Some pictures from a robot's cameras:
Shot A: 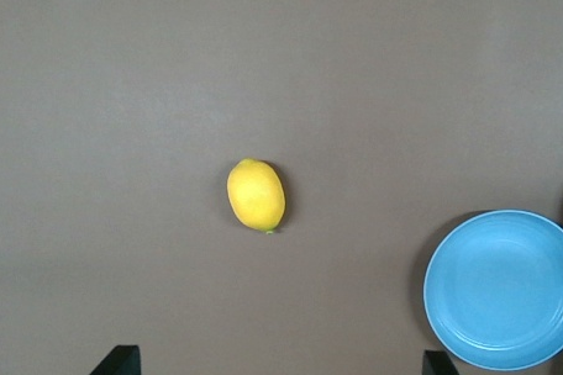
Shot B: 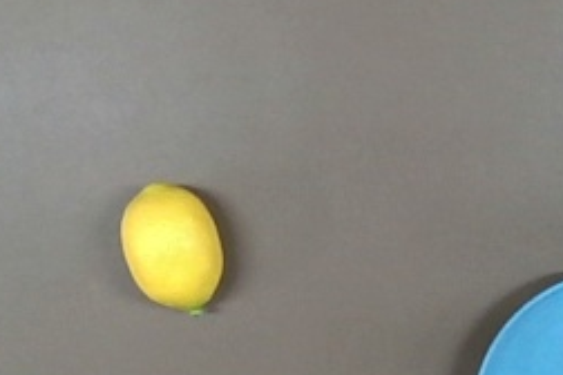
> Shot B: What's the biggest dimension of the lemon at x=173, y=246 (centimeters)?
9.1
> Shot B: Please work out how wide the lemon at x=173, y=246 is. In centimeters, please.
6.4
